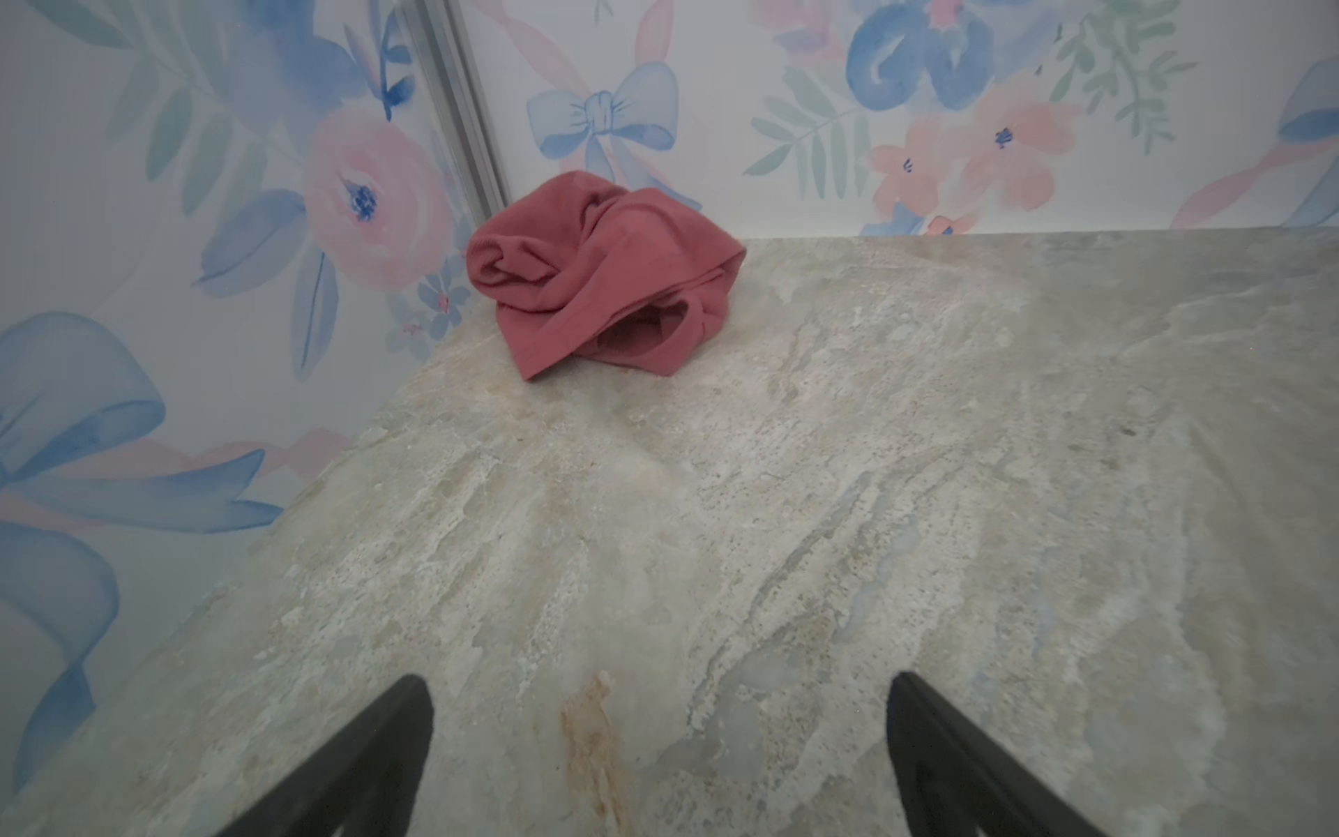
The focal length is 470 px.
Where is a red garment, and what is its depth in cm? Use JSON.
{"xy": [607, 271], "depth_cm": 27.6}
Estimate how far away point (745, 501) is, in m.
0.223
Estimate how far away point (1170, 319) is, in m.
0.278
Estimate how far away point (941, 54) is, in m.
0.348
